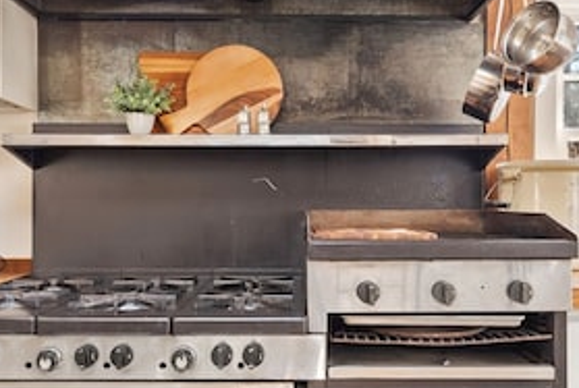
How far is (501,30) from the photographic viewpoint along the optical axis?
264 centimetres

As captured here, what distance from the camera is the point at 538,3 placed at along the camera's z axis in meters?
2.30

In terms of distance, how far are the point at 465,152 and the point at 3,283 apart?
4.78 ft

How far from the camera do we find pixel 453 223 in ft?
7.74

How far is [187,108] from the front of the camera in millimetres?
2417

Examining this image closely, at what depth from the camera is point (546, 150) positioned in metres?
2.85

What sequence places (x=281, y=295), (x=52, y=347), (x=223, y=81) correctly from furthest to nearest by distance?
1. (x=223, y=81)
2. (x=281, y=295)
3. (x=52, y=347)

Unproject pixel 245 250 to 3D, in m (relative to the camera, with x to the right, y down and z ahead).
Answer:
(-0.14, 0.18, 2.47)

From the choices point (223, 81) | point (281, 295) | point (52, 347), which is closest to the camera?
point (52, 347)

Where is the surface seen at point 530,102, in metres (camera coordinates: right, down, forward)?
(0.83, -0.31, 2.75)

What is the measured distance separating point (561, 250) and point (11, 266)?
1.68 meters

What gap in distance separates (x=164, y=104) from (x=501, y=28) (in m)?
1.13

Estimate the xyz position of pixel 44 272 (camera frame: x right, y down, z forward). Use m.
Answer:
(-0.77, 0.25, 2.44)

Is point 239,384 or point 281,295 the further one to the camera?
point 281,295

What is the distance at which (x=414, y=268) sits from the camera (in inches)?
70.4

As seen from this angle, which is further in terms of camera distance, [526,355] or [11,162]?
[11,162]

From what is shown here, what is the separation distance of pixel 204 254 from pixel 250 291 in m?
0.42

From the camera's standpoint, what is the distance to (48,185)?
8.12 feet

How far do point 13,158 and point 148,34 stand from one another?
59cm

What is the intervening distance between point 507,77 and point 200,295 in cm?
110

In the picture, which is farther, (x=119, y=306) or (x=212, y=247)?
(x=212, y=247)

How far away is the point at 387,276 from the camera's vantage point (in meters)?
1.79

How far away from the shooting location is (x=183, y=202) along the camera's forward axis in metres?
2.48
